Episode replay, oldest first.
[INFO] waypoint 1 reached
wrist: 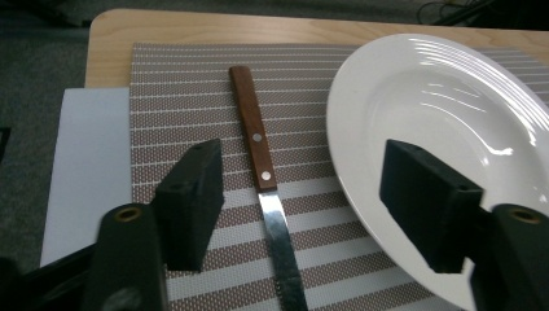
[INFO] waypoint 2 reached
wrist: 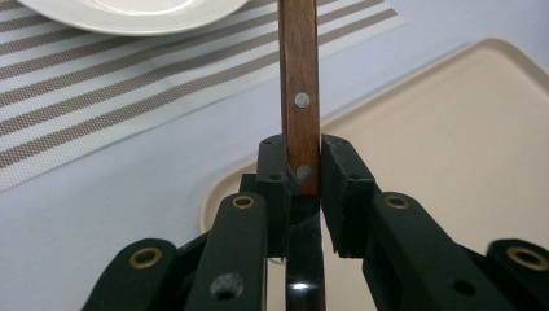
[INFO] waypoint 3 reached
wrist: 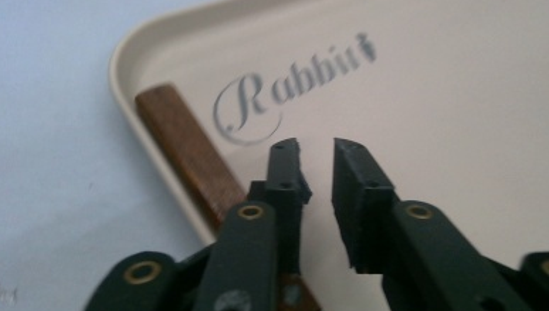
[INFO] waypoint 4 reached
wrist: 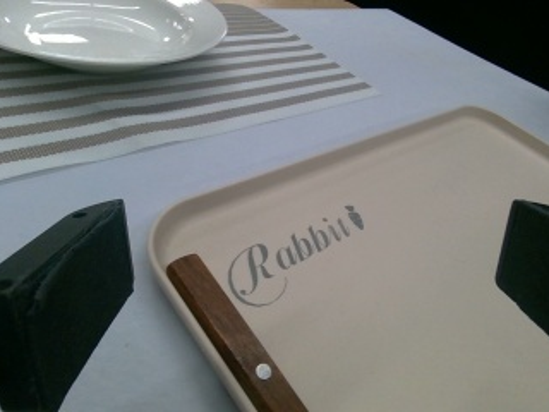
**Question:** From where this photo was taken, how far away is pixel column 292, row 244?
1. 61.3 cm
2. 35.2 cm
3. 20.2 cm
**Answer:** 3

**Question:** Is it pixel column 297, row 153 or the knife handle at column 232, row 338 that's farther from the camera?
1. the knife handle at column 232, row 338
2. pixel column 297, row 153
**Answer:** 2

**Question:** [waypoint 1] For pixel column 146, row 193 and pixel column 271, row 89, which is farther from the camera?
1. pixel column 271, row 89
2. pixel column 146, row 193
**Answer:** 1

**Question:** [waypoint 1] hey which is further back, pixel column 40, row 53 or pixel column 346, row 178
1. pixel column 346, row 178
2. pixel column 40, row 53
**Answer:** 2

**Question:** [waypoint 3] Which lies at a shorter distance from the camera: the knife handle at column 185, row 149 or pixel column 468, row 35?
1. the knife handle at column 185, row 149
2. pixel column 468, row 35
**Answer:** 1

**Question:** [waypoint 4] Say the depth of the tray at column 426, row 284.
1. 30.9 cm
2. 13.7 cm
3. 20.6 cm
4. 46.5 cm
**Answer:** 3

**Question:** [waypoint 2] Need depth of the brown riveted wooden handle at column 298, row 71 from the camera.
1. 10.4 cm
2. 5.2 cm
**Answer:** 1

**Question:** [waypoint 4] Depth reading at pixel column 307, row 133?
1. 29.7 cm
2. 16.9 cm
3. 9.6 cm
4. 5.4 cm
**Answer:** 1

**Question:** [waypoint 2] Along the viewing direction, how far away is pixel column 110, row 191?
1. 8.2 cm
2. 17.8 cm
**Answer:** 2

